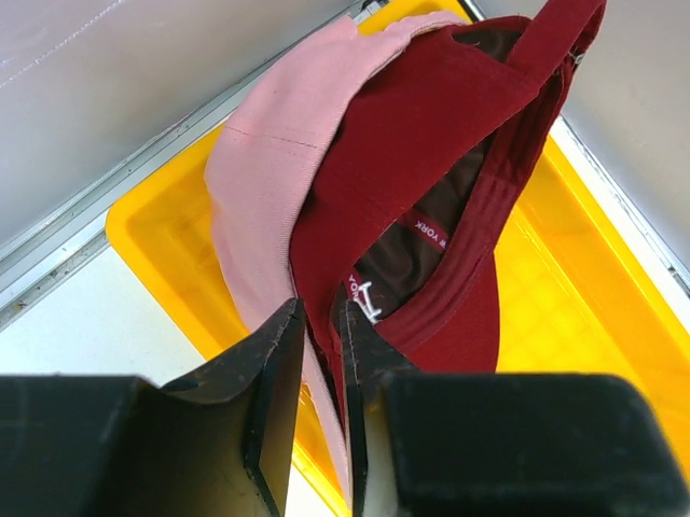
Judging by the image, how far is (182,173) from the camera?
0.237m

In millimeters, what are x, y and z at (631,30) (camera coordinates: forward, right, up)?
(264, 185, 146)

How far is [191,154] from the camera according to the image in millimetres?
237

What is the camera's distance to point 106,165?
0.300 metres

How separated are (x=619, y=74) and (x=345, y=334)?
0.304 m

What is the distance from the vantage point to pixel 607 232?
264 mm

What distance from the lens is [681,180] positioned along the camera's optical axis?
308 mm

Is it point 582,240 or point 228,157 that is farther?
point 582,240

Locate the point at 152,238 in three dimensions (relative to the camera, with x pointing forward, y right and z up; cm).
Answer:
(25.4, -11.1, 1.5)

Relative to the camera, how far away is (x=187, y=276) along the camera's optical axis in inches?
10.80

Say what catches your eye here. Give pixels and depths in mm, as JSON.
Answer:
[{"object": "pink cap", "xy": [275, 171], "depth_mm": 171}, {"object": "dark red cap", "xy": [431, 162], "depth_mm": 140}, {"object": "yellow tray", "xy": [581, 281], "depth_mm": 314}]

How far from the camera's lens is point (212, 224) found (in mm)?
230

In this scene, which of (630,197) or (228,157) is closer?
(228,157)

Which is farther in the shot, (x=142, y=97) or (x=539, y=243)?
(x=539, y=243)

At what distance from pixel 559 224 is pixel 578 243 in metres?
0.018

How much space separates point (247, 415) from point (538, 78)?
14.1cm

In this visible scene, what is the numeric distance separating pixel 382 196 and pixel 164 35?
0.569ft

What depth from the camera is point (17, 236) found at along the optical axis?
29.9cm
